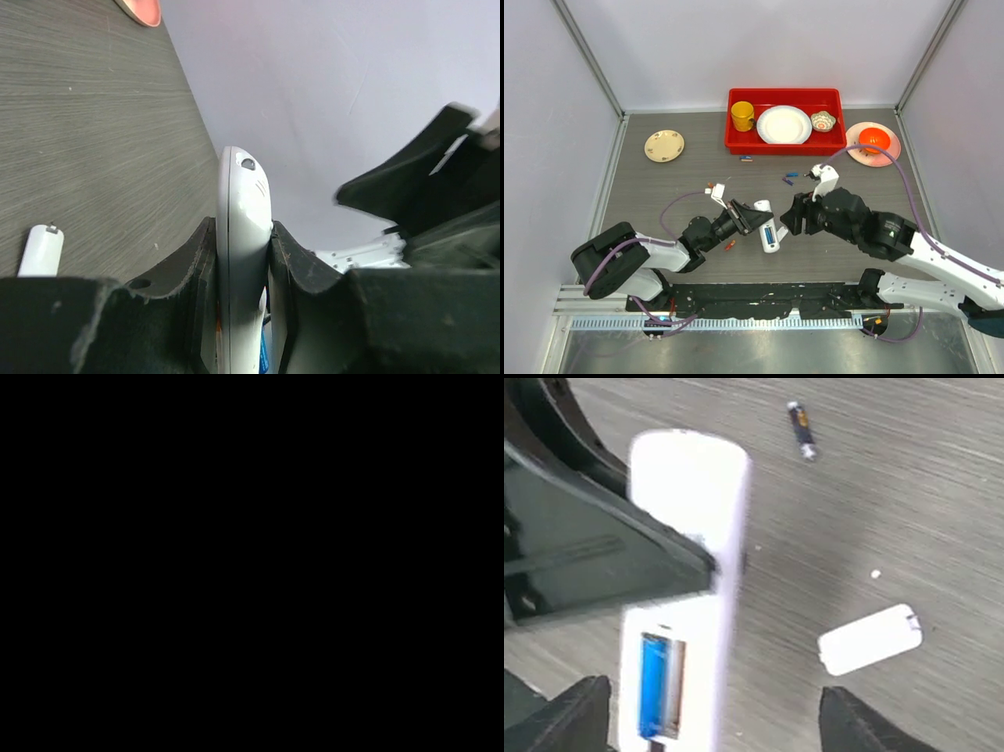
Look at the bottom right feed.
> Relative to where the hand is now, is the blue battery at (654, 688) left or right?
Left!
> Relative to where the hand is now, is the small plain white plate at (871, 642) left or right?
Right!
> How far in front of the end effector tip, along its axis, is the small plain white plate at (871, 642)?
That'd be 13.9 cm.
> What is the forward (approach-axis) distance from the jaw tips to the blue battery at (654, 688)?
4.9 cm ahead.
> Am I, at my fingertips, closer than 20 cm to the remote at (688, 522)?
Yes.
